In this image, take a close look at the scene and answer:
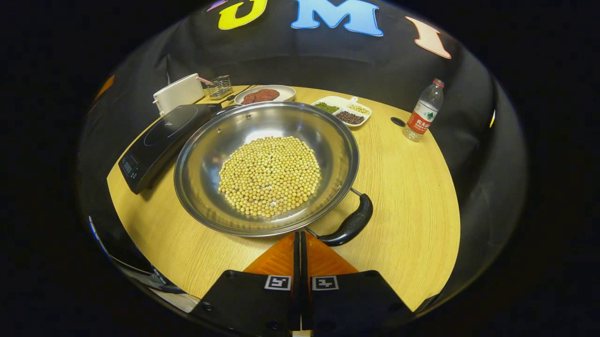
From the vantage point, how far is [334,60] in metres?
0.42

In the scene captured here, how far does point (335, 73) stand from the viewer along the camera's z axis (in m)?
0.47

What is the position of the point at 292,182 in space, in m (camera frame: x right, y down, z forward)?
(-0.013, 0.018, 0.227)

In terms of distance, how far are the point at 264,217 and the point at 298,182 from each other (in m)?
0.08

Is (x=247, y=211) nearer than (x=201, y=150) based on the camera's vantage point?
Yes

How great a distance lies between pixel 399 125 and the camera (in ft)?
1.27

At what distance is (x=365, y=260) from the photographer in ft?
0.52

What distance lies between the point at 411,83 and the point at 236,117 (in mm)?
637

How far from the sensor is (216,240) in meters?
0.17

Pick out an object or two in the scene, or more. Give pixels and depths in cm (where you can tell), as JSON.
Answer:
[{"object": "induction cooktop", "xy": [159, 136]}, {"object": "pot", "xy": [211, 150], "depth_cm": 23.8}, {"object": "table", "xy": [412, 197], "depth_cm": 22.2}]

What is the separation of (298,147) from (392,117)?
38.3 cm

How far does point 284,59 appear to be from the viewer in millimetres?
473

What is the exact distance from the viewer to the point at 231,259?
6.20 inches

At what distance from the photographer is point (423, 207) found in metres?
0.21

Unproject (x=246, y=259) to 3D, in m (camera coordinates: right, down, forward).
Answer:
(-0.073, 0.133, 0.160)

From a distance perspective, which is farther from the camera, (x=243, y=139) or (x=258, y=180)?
(x=243, y=139)

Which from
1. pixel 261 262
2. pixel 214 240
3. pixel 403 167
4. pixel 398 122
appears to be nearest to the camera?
pixel 261 262

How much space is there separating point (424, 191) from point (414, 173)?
0.166 ft
